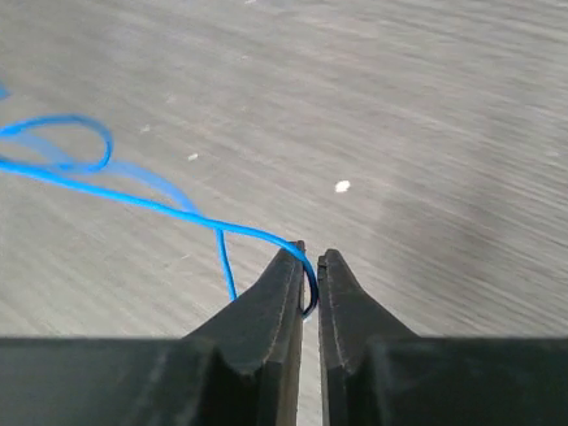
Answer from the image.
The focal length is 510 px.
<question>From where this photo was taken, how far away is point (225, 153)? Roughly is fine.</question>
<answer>Somewhere near 242 mm.</answer>
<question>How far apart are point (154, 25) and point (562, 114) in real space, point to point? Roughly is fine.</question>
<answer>It comes to 196 mm.</answer>
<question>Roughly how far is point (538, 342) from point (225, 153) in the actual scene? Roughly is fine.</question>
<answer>About 215 mm apart.</answer>
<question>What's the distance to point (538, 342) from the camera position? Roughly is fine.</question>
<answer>Roughly 35 mm from the viewpoint.</answer>
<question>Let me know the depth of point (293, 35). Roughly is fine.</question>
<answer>The camera is 221 mm from point (293, 35).</answer>
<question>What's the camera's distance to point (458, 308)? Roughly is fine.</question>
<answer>Approximately 191 mm.</answer>
